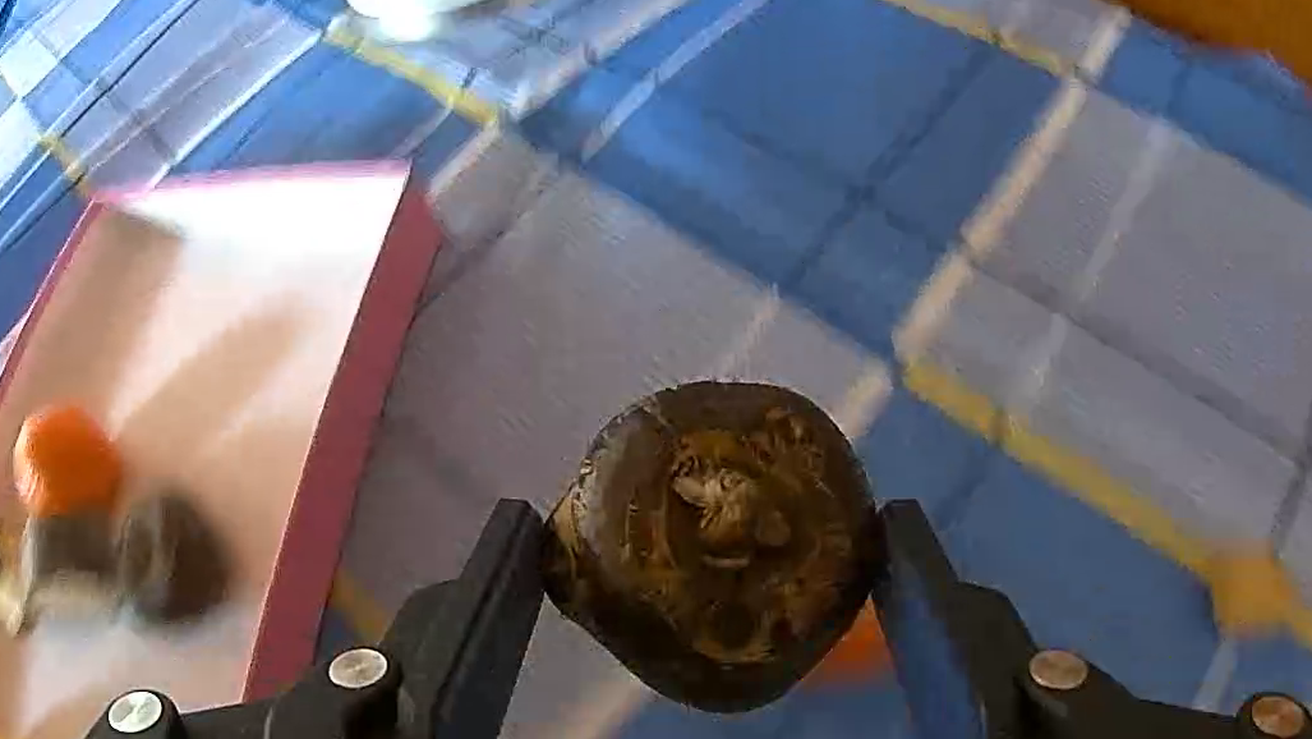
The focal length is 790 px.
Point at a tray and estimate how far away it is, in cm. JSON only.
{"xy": [353, 386], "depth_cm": 21.4}
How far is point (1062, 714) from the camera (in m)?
0.07
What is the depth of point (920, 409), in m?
0.22
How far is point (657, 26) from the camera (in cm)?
32.3
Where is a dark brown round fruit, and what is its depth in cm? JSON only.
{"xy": [713, 546], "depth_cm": 9.8}
